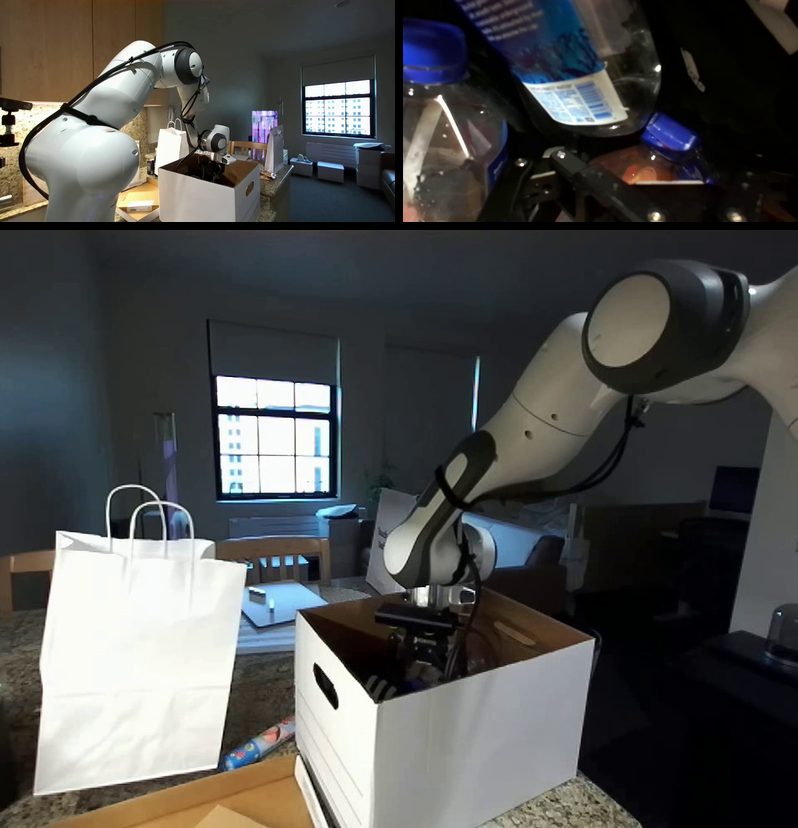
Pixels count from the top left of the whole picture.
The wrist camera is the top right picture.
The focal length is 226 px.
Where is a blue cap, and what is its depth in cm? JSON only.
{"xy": [431, 50], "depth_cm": 9.3}
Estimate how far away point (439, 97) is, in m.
0.10
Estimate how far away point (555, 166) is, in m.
0.11
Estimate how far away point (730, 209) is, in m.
0.07
